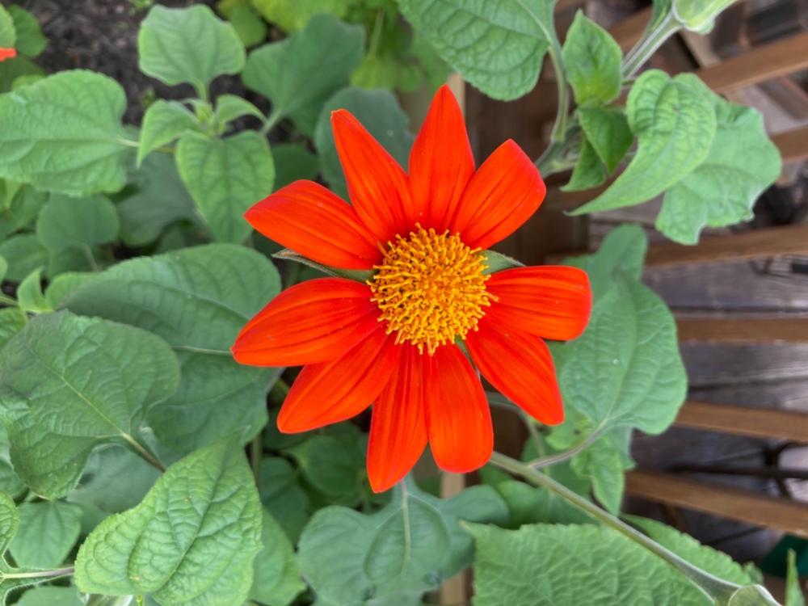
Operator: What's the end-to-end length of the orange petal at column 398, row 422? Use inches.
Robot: 1.1 inches.
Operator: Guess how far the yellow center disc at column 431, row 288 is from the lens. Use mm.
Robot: 194 millimetres.
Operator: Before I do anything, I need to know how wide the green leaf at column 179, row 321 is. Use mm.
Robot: 48 millimetres.
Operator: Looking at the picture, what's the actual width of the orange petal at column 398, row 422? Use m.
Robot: 0.011 metres.
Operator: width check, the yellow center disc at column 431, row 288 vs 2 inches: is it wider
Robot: No.
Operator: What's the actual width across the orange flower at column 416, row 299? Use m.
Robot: 0.079 metres.
